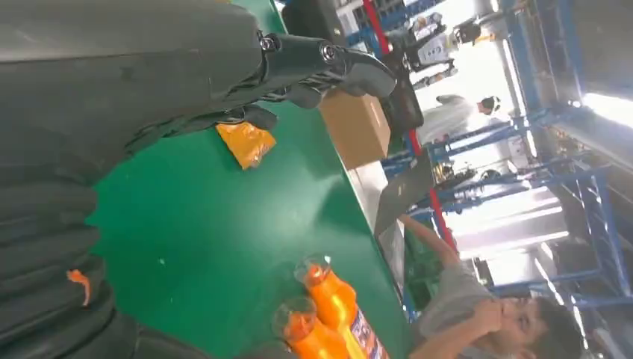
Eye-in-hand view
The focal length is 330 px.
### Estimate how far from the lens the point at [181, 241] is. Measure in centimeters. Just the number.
33.7

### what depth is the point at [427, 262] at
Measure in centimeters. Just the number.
319.4

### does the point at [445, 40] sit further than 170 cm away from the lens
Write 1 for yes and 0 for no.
1

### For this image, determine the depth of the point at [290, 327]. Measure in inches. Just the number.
16.9

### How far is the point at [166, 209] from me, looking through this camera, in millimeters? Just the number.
334

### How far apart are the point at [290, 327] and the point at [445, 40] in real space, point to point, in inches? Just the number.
144.9

